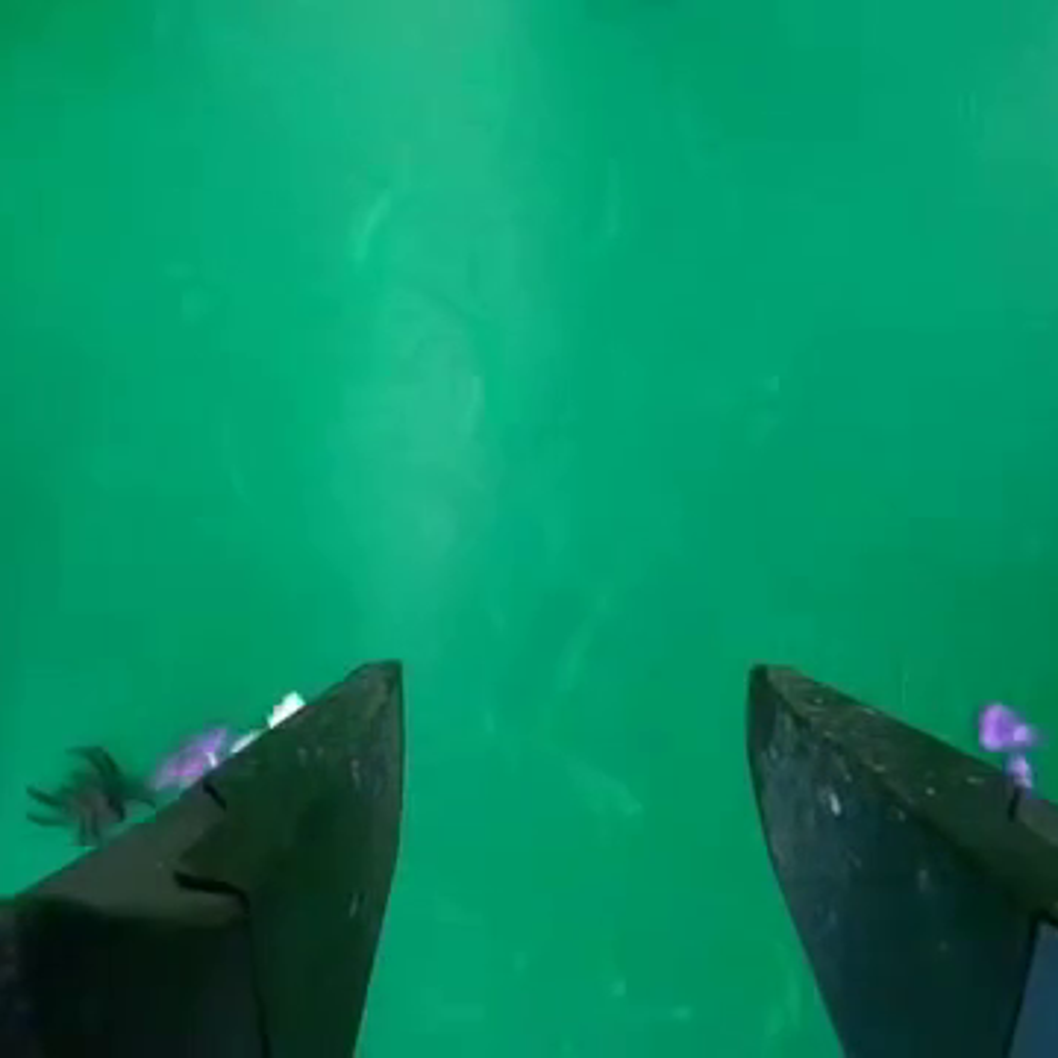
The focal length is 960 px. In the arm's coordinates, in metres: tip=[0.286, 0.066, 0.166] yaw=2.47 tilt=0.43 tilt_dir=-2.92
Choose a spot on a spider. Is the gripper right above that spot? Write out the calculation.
Spider: pixel (89, 803)
Going straight down, the gripper lands at: (365, 595)
Gap right in the image ≈ -0.075 m
Gap up in the image ≈ -0.054 m
Image right, in the arm's axes = (cos(yaw), sin(yaw)) = (cos(2.47), sin(2.47)) = (-0.783, 0.622)
Image up, in the arm's axes = (-sin(yaw), cos(yaw)) = (-0.622, -0.783)
Move = gap right × image right + gap up × image up = -0.075 × (-0.783, 0.622) + (-0.054) × (-0.622, -0.783) = (0.092, -0.004) m
Goal = tip + move = (0.286, 0.066) + (0.092, -0.004) = (0.378, 0.062) m
Length of the move = √(0.092² + (-0.004)²) = 0.092 m
Lined up (within 0.02 m)? 0.092 ≥ 0.02, so no
